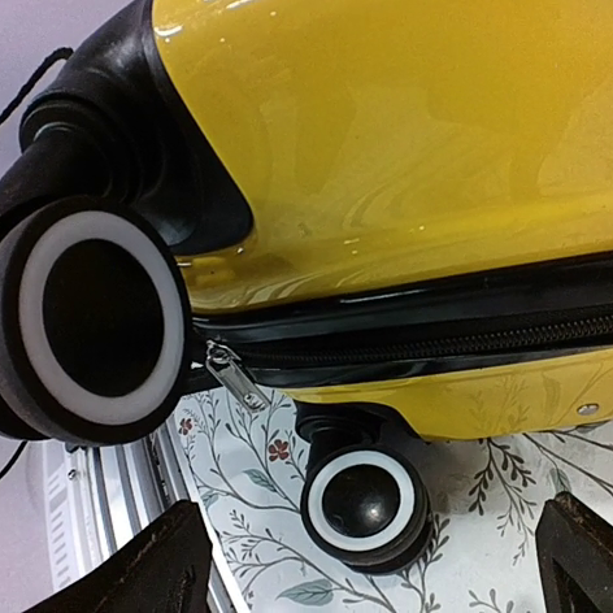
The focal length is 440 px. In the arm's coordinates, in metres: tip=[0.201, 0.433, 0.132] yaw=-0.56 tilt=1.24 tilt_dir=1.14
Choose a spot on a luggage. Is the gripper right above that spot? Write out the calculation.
Luggage: at (450, 216)
Spot straight below the gripper: (470, 580)
Error right in the image ≈ 0.034 m (as if seen from straight overhead; perspective puts the point's pixel left of the landing spot)
Error up in the image ≈ 0.055 m
Image right, in the arm's axes = (cos(yaw), sin(yaw)) = (cos(-0.56), sin(-0.56)) = (0.847, -0.531)
Image up, in the arm's axes = (-sin(yaw), cos(yaw)) = (0.531, 0.847)
Move = error right * image right + error up * image up = 0.034 * (0.847, -0.531) + 0.055 * (0.531, 0.847) = (0.058, 0.029) m
Target = tip + move = (0.201, 0.433) + (0.058, 0.029) = (0.259, 0.462) m
Length of the move = sqrt(0.058^2 + 0.029^2) = 0.065 m
Lined up (within 0.02 m)? 0.065 >= 0.02, so no
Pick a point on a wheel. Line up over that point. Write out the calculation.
Wheel: at (86, 314)
Spot straight below the gripper: (470, 580)
Error right in the image ≈ -0.035 m
Error up in the image ≈ 0.023 m
Image right, in the arm's axes = (cos(yaw), sin(yaw)) = (cos(-0.56), sin(-0.56)) = (0.847, -0.531)
Image up, in the arm's axes = (-sin(yaw), cos(yaw)) = (0.531, 0.847)
Move = error right * image right + error up * image up = -0.035 * (0.847, -0.531) + 0.023 * (0.531, 0.847) = (-0.017, 0.038) m
Target = tip + move = (0.201, 0.433) + (-0.017, 0.038) = (0.184, 0.471) m
Length of the move = sqrt((-0.017)^2 + 0.038^2) = 0.042 m
Lined up before moving (within 0.02 m)? 0.042 >= 0.02, so no
